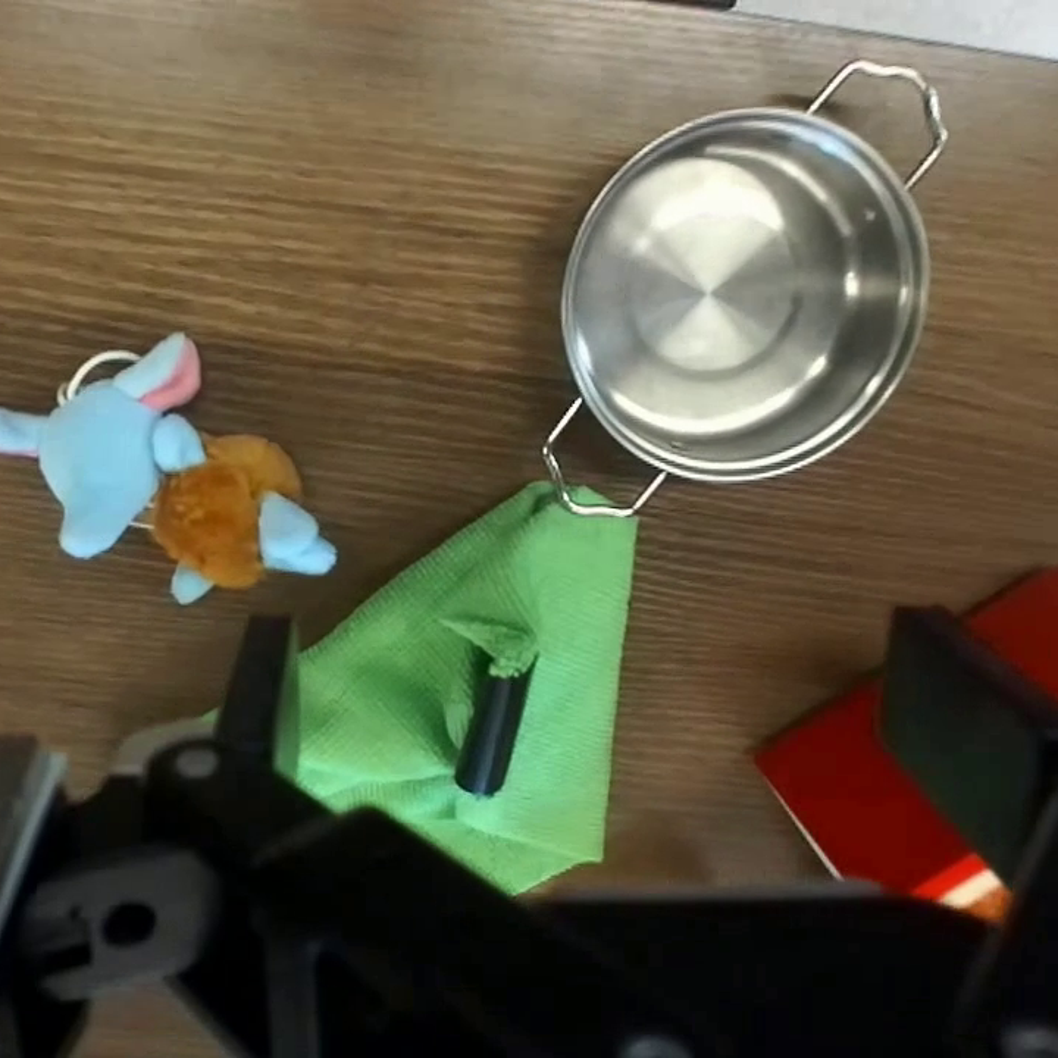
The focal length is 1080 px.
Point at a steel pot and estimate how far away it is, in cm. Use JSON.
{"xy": [722, 300], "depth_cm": 32.0}
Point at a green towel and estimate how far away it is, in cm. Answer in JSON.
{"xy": [567, 735], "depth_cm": 32.9}
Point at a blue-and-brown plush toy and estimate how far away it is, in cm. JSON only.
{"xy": [106, 457], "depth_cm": 29.8}
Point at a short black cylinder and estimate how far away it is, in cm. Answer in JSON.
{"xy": [495, 735], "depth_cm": 31.6}
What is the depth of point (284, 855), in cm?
9.2
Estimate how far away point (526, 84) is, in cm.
30.4
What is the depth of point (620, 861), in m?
0.374
